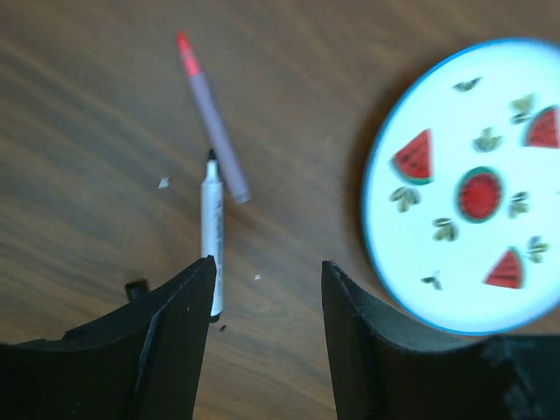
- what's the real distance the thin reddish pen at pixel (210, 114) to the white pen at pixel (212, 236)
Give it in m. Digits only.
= 0.075
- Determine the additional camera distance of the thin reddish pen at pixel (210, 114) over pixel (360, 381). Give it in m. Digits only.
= 0.127
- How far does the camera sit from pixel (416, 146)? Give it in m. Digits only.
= 0.229
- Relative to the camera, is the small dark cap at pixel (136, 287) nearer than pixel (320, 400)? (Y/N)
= Y
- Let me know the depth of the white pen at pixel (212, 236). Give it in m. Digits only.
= 0.214
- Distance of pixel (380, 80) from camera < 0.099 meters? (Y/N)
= N
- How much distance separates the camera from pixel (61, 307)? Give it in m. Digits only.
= 0.214
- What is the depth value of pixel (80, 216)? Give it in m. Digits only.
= 0.207
